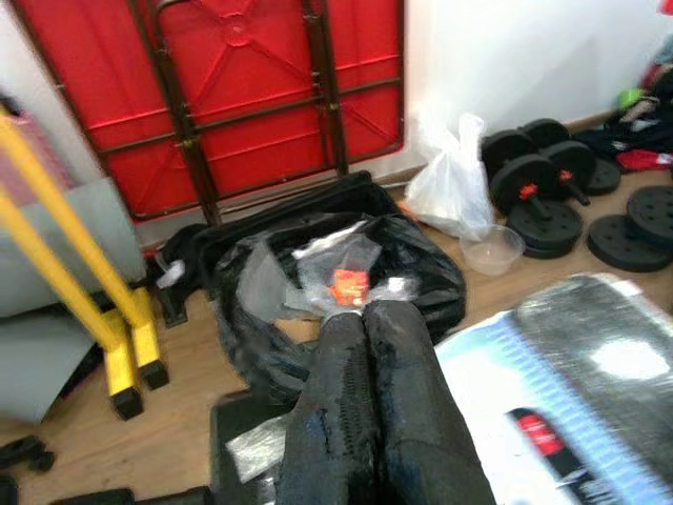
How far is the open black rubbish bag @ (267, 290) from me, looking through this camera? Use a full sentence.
From where the picture was taken, the open black rubbish bag @ (267, 290) is about 90.0 cm away.
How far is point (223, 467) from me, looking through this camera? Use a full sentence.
From where the picture was taken, point (223, 467) is about 86.7 cm away.
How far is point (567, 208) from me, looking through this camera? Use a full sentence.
From where the picture was taken, point (567, 208) is about 123.0 cm away.
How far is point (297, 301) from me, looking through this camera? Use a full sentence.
From where the picture was taken, point (297, 301) is about 95.8 cm away.
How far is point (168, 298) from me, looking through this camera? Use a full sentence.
From where the picture was taken, point (168, 298) is about 118.5 cm away.
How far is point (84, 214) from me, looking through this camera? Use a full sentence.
From where the picture was taken, point (84, 214) is about 97.1 cm away.
